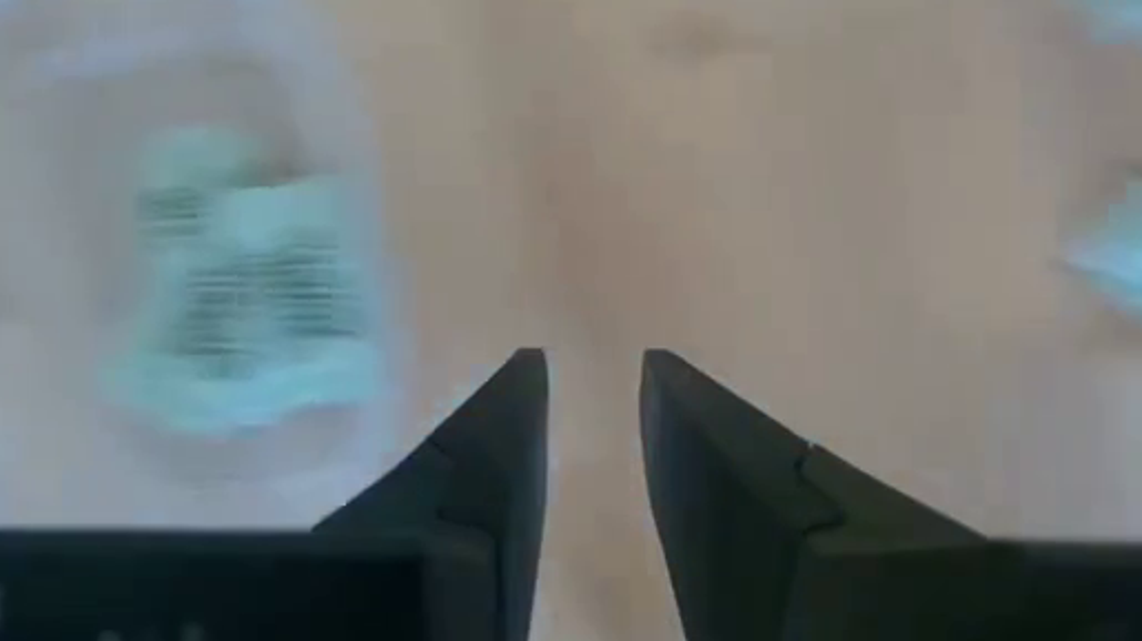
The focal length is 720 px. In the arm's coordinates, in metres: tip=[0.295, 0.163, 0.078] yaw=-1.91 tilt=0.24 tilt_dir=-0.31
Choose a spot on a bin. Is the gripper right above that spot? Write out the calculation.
Bin: at (125, 200)
Going straight down, the gripper lands at: (562, 296)
Error right in the picture ≈ -0.115 m
Error up in the picture ≈ 0.025 m
Picture right, in the arm's axes = (cos(yaw), sin(yaw)) = (cos(-1.91), sin(-1.91)) = (-0.333, -0.943)
Picture up, in the arm's axes = (-sin(yaw), cos(yaw)) = (0.943, -0.333)
Move = error right × picture right + error up × picture up = -0.115 × (-0.333, -0.943) + 0.025 × (0.943, -0.333) = (0.062, 0.100) m
New position = tip + move = (0.295, 0.163) + (0.062, 0.100) = (0.357, 0.263) m
Length of the move = √(0.062² + 0.100²) = 0.118 m
Lined up (within 0.02 m)? 0.118 ≥ 0.02, so no
